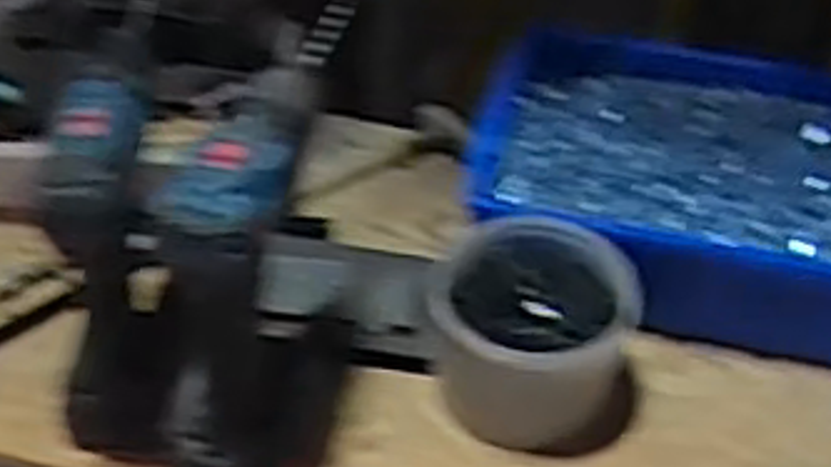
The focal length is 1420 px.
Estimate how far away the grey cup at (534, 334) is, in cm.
86.8
